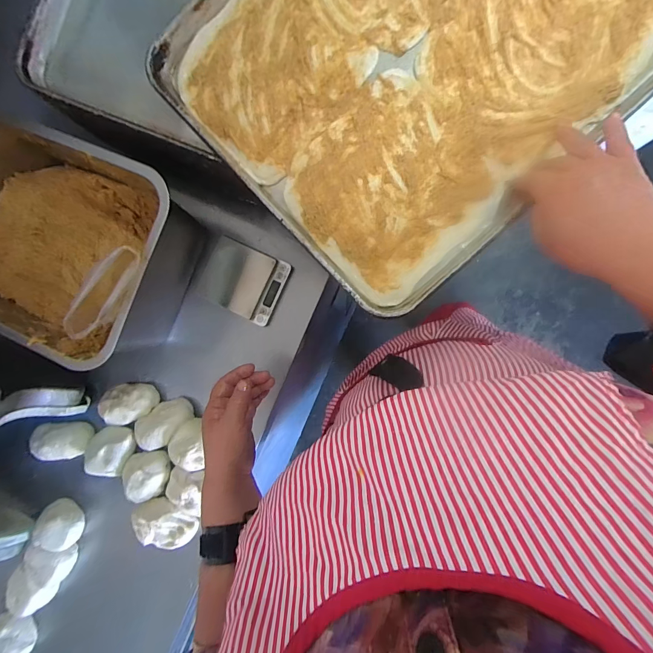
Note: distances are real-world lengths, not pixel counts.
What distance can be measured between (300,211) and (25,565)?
0.67 m

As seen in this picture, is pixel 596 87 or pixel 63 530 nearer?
pixel 596 87

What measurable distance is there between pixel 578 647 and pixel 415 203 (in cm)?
34.0

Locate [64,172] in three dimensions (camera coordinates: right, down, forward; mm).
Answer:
(-418, -247, 574)

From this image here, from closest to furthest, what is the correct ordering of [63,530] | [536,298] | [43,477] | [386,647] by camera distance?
[386,647] → [63,530] → [43,477] → [536,298]

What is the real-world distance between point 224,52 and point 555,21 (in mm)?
347

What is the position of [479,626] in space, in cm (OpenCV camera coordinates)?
(6.7, 13.1, 15.7)

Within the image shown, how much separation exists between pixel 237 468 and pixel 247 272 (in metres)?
0.33

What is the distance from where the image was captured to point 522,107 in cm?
35.8

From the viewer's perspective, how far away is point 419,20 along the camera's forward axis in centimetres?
37.2

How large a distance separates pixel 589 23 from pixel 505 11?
0.268 ft

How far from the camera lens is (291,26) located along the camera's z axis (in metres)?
0.39

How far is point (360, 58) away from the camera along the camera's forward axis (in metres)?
0.38

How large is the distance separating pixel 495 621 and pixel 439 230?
1.028ft

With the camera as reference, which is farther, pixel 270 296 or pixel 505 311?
pixel 505 311

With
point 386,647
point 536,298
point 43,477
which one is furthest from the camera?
point 536,298

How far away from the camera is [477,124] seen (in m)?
0.36

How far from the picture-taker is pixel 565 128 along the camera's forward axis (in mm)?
319

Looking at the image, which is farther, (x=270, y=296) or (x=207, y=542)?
(x=270, y=296)

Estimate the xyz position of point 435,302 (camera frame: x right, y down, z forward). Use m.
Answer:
(0.386, -0.087, 1.271)

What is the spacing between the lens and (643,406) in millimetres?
212

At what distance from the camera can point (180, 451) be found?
539mm

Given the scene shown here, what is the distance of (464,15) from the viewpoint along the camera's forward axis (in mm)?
365
